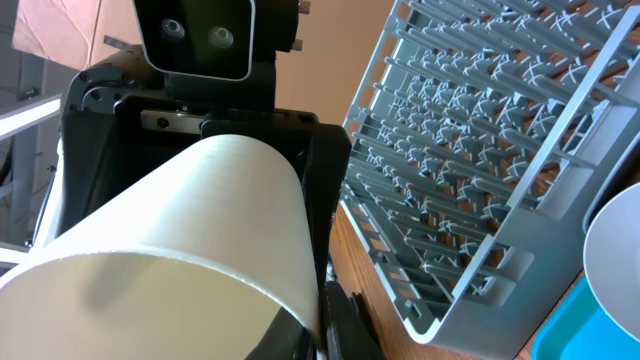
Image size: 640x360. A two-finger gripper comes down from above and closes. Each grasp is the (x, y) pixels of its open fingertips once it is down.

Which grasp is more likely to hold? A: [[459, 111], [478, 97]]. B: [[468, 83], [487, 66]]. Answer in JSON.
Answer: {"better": "B", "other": "misses"}

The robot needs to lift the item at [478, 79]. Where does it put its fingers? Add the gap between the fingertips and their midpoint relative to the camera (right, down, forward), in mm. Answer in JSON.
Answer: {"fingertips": [[470, 92], [486, 64]], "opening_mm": 41, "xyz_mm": [226, -140, 453]}

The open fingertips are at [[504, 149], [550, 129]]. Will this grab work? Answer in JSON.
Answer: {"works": true}

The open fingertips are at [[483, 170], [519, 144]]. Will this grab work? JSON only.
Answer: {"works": false, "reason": "finger_hits_object"}

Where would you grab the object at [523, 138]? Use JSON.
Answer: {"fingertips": [[519, 156], [535, 126]]}

